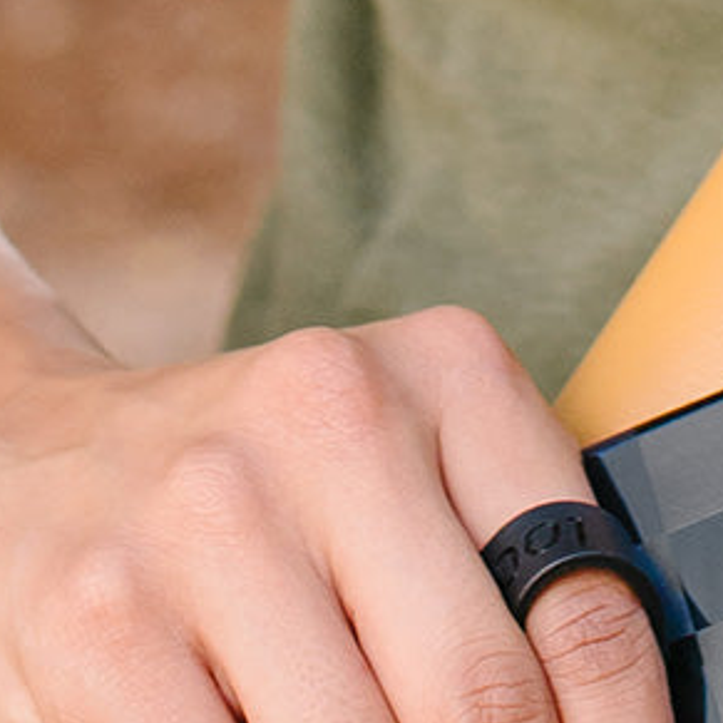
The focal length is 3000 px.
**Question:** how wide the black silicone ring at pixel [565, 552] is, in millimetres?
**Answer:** 19 mm.

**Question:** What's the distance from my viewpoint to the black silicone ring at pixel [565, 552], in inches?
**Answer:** 14.3 in.

